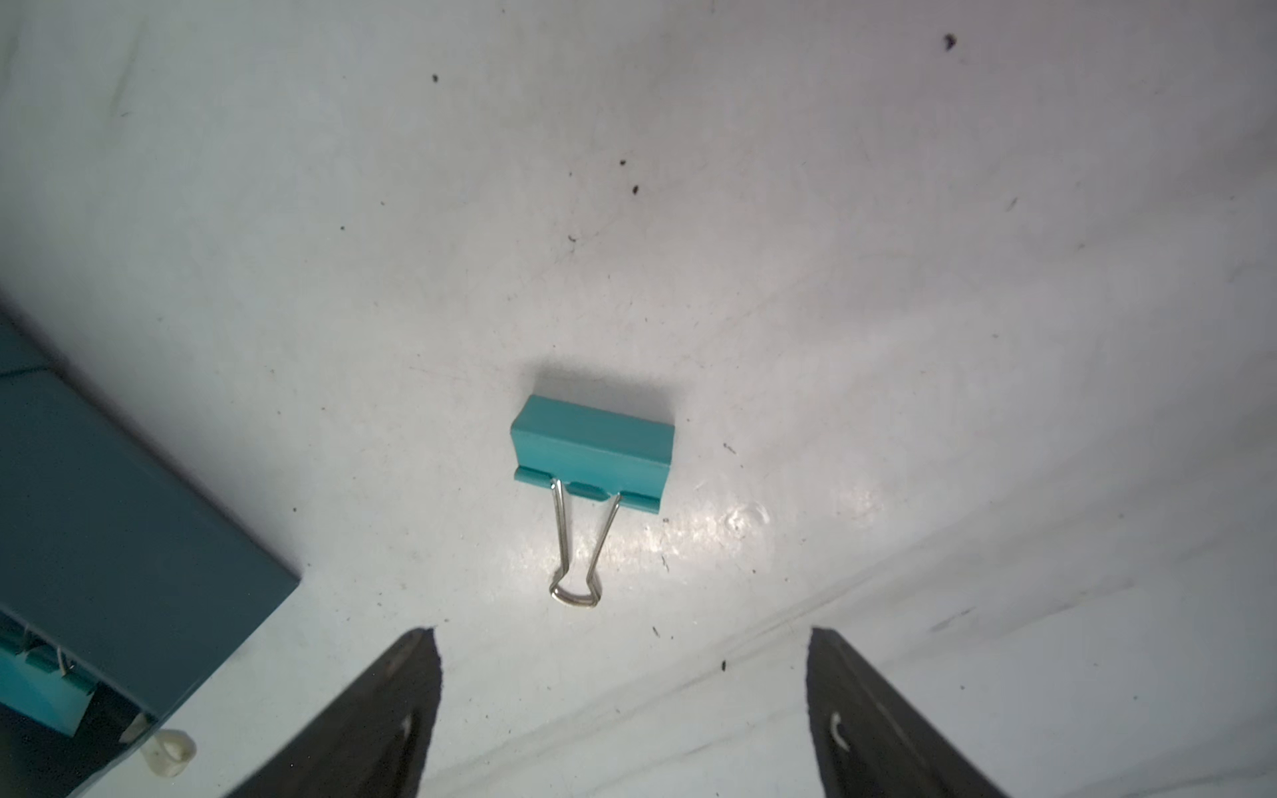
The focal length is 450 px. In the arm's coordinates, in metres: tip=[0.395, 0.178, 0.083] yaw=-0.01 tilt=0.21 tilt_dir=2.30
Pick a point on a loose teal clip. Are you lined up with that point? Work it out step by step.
Loose teal clip: pixel (593, 443)
Going straight down, the gripper lands at: (651, 508)
Gap right in the image ≈ -0.018 m
Gap up in the image ≈ 0.023 m
Image right, in the arm's axes = (cos(yaw), sin(yaw)) = (cos(-0.01), sin(-0.01)) = (1.000, -0.010)
Image up, in the arm's axes = (-sin(yaw), cos(yaw)) = (0.010, 1.000)
Move = gap right × image right + gap up × image up = -0.018 × (1.000, -0.010) + 0.023 × (0.010, 1.000) = (-0.018, 0.023) m
New position = tip + move = (0.395, 0.178) + (-0.018, 0.023) = (0.377, 0.201) m
Distance to move = √((-0.018)² + 0.023²) = 0.029 m
Lined up (within 0.02 m)? 0.029 ≥ 0.02, so no
